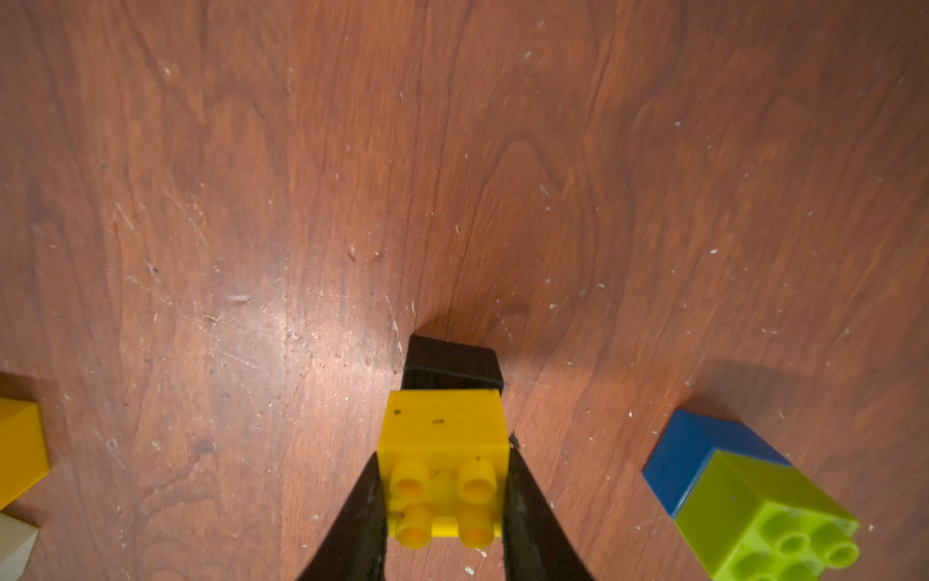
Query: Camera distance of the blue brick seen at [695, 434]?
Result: 11.7 cm
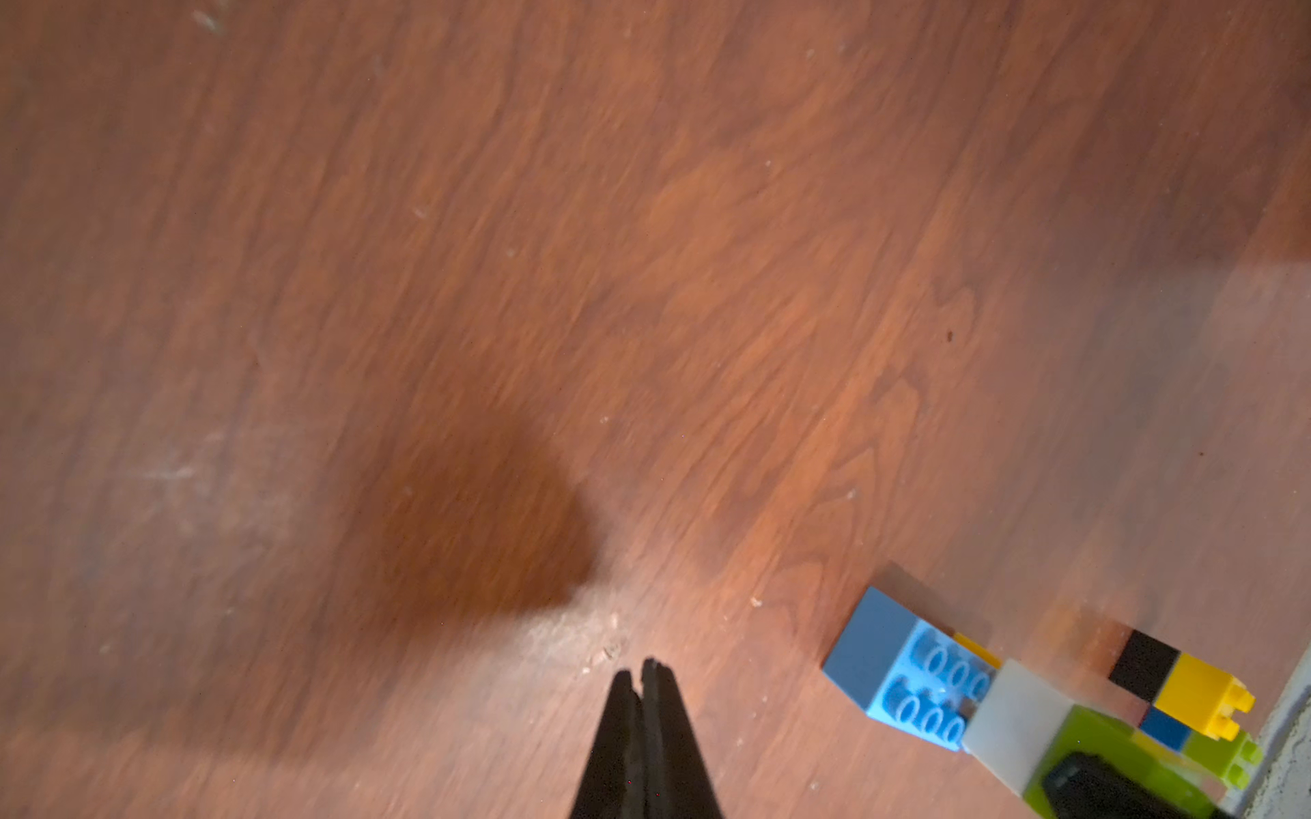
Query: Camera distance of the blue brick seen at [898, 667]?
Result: 13.6 cm
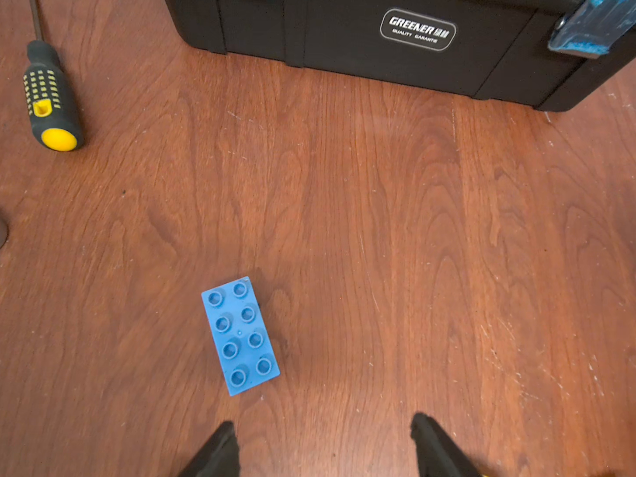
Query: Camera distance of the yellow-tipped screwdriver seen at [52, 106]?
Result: 19.9 cm
